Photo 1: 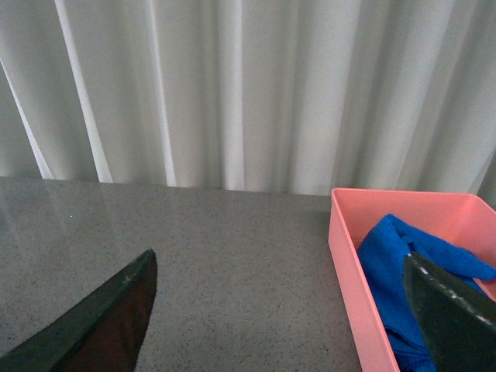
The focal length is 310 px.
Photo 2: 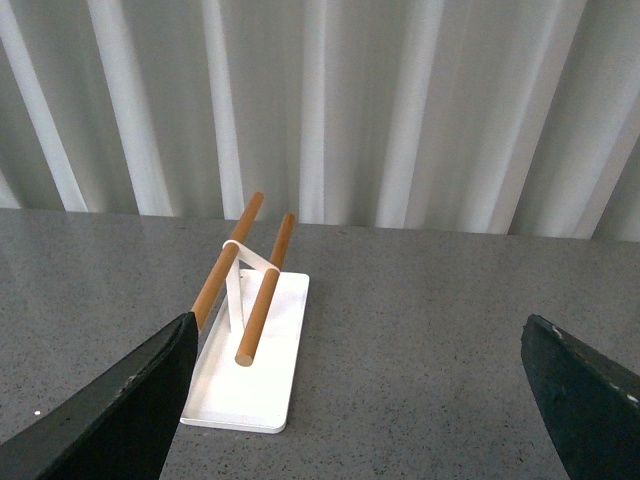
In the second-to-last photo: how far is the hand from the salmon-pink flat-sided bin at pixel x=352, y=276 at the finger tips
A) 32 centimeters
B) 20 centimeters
A) 32 centimeters
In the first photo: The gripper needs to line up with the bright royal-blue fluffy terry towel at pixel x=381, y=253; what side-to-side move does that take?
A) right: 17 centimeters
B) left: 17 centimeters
A) right: 17 centimeters
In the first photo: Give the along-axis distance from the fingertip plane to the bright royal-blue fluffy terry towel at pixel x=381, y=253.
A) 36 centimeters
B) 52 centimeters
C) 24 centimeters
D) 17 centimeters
C) 24 centimeters
